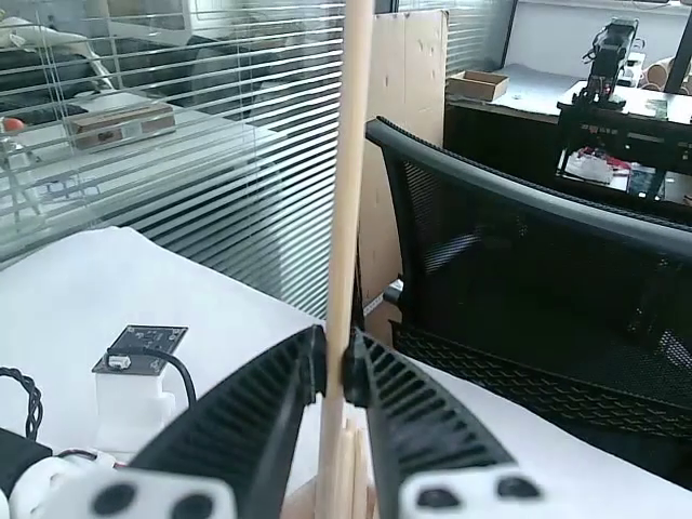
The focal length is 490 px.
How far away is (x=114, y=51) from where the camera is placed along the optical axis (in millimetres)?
634

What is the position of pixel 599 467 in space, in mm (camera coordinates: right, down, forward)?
(209, 173, 396)

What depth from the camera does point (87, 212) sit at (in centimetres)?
67.5

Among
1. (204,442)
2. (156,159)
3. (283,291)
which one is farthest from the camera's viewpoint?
(283,291)

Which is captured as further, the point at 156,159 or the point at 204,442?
the point at 156,159

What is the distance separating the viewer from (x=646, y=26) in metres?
1.29

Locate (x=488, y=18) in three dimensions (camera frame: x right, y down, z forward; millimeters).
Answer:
(386, -610, 1286)

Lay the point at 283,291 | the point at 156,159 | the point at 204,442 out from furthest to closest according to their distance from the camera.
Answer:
the point at 283,291 > the point at 156,159 > the point at 204,442

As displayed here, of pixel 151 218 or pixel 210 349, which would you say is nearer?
pixel 210 349

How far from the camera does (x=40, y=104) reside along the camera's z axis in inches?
23.24

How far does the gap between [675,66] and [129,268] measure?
113.7 centimetres

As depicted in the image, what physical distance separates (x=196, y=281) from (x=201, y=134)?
292mm

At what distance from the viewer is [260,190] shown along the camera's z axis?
91.3 cm

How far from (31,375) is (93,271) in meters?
0.17

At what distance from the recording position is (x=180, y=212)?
0.79 m

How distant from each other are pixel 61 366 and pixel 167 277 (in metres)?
0.16

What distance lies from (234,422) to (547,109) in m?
1.18

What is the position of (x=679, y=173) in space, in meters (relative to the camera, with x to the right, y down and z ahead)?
(0.641, -0.150, 0.929)

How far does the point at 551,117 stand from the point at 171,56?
0.80 meters

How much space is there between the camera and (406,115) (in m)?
1.04

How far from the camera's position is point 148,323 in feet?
1.71

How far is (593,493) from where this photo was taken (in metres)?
0.38
